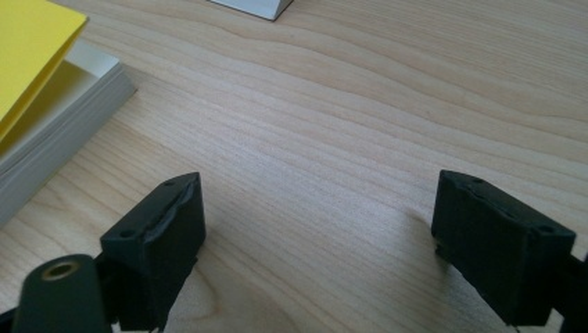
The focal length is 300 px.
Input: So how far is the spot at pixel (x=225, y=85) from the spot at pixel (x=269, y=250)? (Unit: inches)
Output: 3.0
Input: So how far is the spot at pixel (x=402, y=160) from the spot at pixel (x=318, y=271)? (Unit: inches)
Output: 2.1
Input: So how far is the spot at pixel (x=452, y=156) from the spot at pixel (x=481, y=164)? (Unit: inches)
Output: 0.4
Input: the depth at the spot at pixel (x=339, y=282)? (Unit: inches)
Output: 3.7
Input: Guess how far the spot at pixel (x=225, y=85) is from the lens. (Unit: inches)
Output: 5.3
